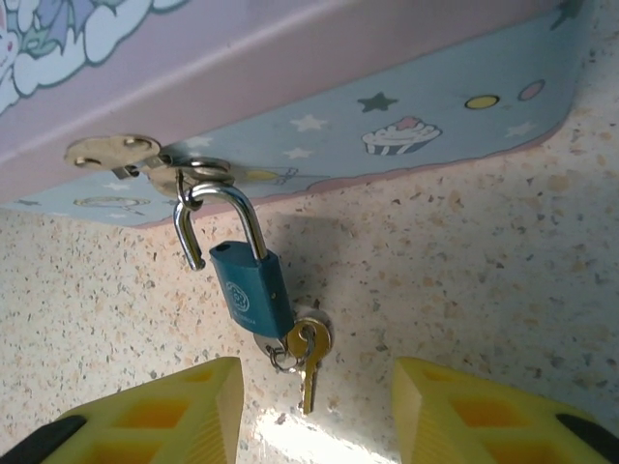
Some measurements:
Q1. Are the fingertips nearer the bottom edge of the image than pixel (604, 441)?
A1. No

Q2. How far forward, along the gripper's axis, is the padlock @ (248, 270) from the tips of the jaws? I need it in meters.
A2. 0.019 meters

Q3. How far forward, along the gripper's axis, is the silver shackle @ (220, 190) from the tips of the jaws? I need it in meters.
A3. 0.019 meters

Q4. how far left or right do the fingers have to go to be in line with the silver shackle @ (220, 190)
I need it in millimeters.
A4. Left by 24 millimeters

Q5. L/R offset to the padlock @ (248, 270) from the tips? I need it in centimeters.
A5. Left by 1.8 centimeters

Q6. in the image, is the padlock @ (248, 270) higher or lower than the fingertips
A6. Higher

